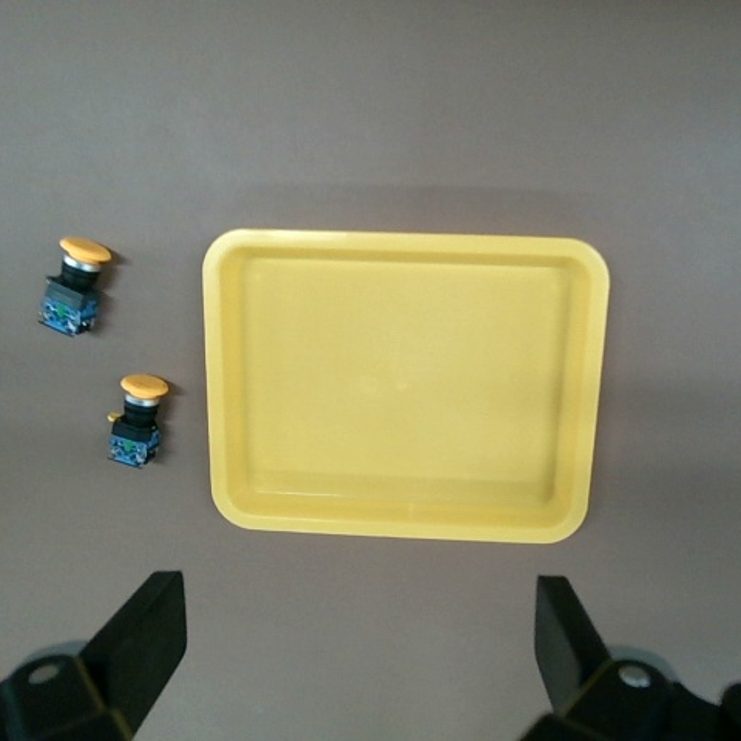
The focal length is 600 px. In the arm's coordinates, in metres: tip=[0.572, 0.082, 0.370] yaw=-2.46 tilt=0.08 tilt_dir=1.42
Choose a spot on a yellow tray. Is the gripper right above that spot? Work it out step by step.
Yellow tray: pixel (405, 378)
Where the gripper would land: (415, 368)
Gap right in the picture ~ -0.010 m
Gap up in the picture ~ -0.009 m
Picture right, in the arm's axes = (cos(yaw), sin(yaw)) = (cos(-2.46), sin(-2.46)) = (-0.777, -0.630)
Picture up, in the arm's axes = (-sin(yaw), cos(yaw)) = (0.630, -0.777)
Move = gap right * picture right + gap up * picture up = -0.010 * (-0.777, -0.630) + (-0.009) * (0.630, -0.777) = (0.002, 0.013) m
Goal = tip + move = (0.572, 0.082) + (0.002, 0.013) = (0.574, 0.095) m
Length of the move = sqrt(0.002**2 + 0.013**2) = 0.013 m
Lined up (within 0.02 m)? 0.013 < 0.02, so yes
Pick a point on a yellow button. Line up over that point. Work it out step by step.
Yellow button: pixel (85, 250)
Where the gripper would land: (415, 368)
Gap right in the picture ~ -0.273 m
Gap up in the picture ~ 0.105 m
Picture right, in the arm's axes = (cos(yaw), sin(yaw)) = (cos(-2.46), sin(-2.46)) = (-0.777, -0.630)
Picture up, in the arm's axes = (-sin(yaw), cos(yaw)) = (0.630, -0.777)
Move = gap right * picture right + gap up * picture up = -0.273 * (-0.777, -0.630) + 0.105 * (0.630, -0.777) = (0.278, 0.090) m
Goal = tip + move = (0.572, 0.082) + (0.278, 0.090) = (0.850, 0.172) m
Length of the move = sqrt(0.278**2 + 0.090**2) = 0.292 m
Already lined up (within 0.02 m)? 0.292 >= 0.02, so no
